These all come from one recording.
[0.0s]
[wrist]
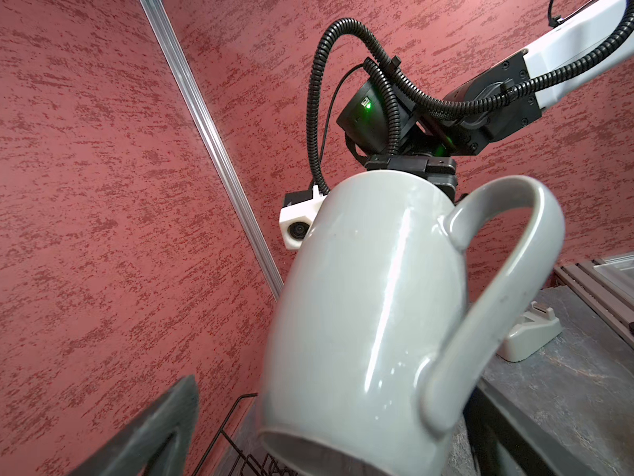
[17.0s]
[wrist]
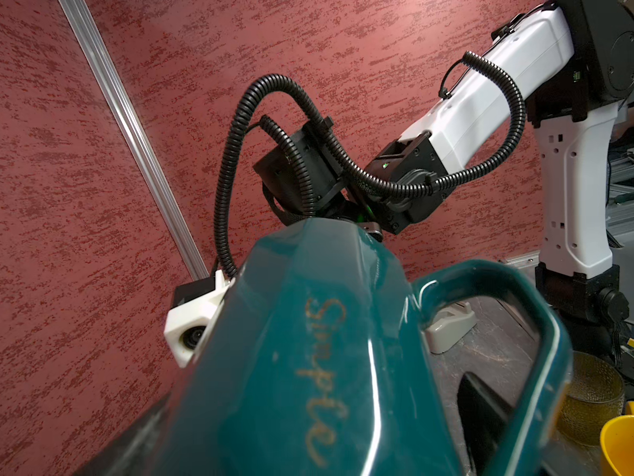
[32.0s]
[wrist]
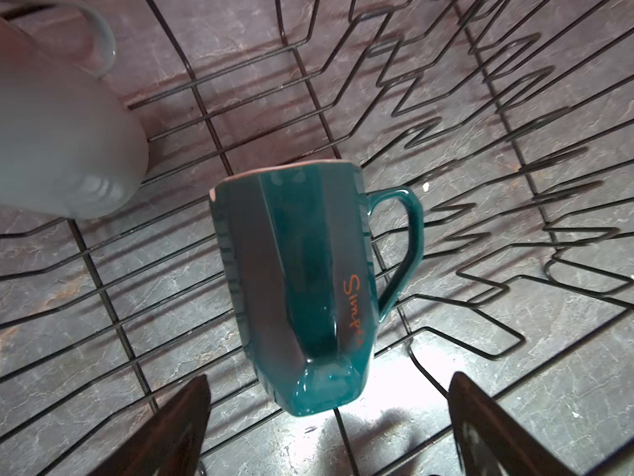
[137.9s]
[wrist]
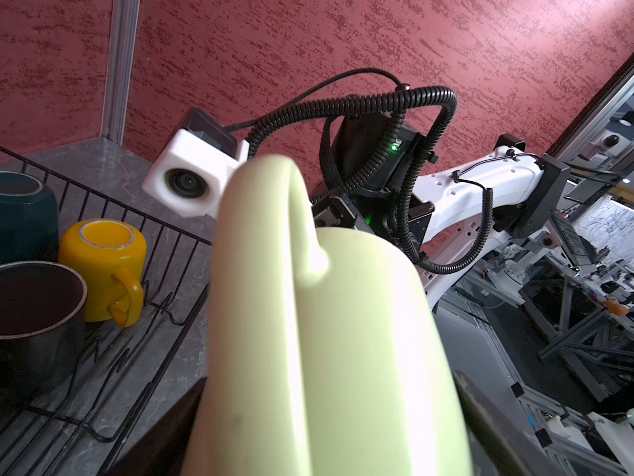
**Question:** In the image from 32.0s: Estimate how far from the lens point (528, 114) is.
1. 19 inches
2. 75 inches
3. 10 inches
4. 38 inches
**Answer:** 3. 10 inches

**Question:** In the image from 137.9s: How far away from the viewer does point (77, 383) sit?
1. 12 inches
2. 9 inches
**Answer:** 1. 12 inches

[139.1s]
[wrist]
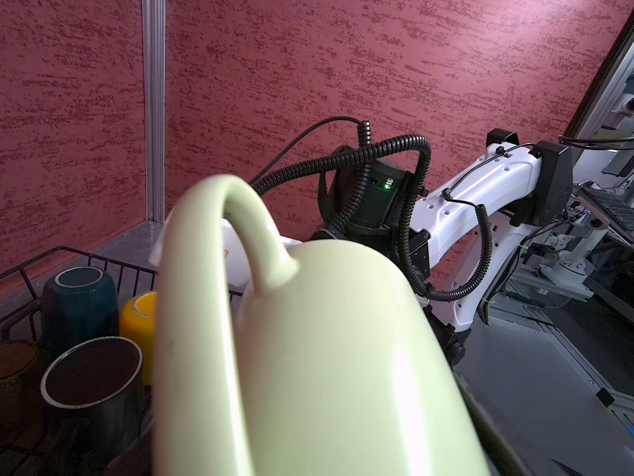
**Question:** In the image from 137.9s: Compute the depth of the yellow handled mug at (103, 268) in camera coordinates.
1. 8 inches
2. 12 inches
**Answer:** 2. 12 inches

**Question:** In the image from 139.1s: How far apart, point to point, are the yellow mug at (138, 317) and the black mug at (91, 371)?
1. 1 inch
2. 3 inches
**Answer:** 2. 3 inches

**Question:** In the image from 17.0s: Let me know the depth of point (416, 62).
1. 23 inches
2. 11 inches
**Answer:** 1. 23 inches

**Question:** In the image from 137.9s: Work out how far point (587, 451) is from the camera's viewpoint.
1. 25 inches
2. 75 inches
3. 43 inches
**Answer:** 1. 25 inches

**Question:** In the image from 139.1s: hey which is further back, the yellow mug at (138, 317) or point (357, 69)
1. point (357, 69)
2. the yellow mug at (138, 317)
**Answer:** 1. point (357, 69)

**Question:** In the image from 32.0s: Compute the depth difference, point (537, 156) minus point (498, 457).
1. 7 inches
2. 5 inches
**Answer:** 1. 7 inches

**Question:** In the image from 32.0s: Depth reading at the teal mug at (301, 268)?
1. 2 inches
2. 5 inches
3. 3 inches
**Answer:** 2. 5 inches

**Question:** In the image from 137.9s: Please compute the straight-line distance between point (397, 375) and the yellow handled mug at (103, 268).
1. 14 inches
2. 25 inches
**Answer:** 1. 14 inches

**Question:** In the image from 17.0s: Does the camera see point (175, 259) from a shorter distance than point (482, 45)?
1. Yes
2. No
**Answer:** 2. No

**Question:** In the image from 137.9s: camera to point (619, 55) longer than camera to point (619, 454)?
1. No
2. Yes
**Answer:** 1. No

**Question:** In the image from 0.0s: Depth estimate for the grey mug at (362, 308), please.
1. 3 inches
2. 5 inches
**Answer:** 1. 3 inches

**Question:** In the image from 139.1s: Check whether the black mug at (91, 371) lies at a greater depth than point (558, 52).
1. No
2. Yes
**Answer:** 1. No

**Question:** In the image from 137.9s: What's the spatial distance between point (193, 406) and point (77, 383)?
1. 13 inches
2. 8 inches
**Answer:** 1. 13 inches

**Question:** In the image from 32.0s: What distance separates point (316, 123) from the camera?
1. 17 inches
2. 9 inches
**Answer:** 2. 9 inches

